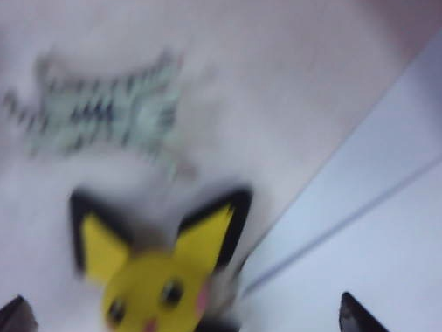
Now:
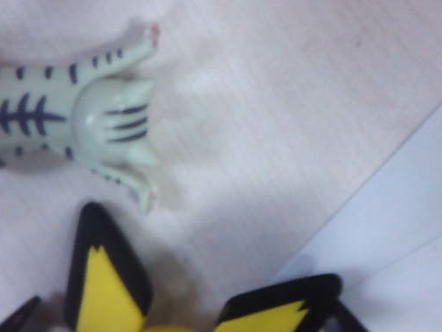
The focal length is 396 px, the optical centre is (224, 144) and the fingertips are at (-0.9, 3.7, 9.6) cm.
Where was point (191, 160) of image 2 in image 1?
[203, 146]
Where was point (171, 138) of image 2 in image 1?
[190, 131]
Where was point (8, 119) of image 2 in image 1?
[89, 117]
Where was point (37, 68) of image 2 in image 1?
[107, 83]
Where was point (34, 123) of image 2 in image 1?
[105, 120]
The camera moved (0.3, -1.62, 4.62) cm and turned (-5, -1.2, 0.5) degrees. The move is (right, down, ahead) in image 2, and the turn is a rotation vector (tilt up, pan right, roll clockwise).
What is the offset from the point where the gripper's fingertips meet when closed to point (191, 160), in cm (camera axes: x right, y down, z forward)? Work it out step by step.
In image 1: (203, 146)
Lens distortion: small
Corrected for the turn = (203, 146) rotated by (5, 1.2, -0.5) degrees = (211, 112)
Shift in y = 112 - 160 = -48 px
Pixels from centre = 112 - 144 = -32 px
Depth = (focal length * move down - pixels from centre * move ahead) / shift = (396 * (-1.62) - (-32) * 4.62) / (-48) = (-641.52 - (-147.84)) / (-48) = -493.68 / (-48) = 10.3 cm
Right of the camera = (x - centre x) * depth / focal length = (191 - 224) * 10.3 / 396 = -0.9 cm
Down from the camera = (y - centre y) * depth / focal length = (160 - 144) * 10.3 / 396 = 0.4 cm
From the fingertips = (right, down, depth) - fingertips = (-0.9, 0.4, 10.3) - (-0.9, 3.7, 9.6) = (0.0, -3.3, 0.7) cm
Between the fingers? no
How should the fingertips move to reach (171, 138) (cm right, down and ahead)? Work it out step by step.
In image 1: (190, 131)
Lens distortion: small
Corrected for the turn = (190, 131) rotated by (5, 1.2, -0.5) degrees = (198, 97)
Shift in y = 97 - 138 = -41 px
Pixels from centre = 97 - 144 = -47 px
Depth = (focal length * move down - pixels from centre * move ahead) / shift = (396 * (-1.62) - (-47) * 4.62) / (-41) = (-641.52 - (-217.14)) / (-41) = -424.38 / (-41) = 10.4 cm
Right of the camera = (x - centre x) * depth / focal length = (171 - 224) * 10.4 / 396 = -1.4 cm
Down from the camera = (y - centre y) * depth / focal length = (138 - 144) * 10.4 / 396 = -0.2 cm
From the fingertips = (right, down, depth) - fingertips = (-1.4, -0.2, 10.4) - (-0.9, 3.7, 9.6) = (-0.5, -3.9, 0.8) cm
Between the fingers? no
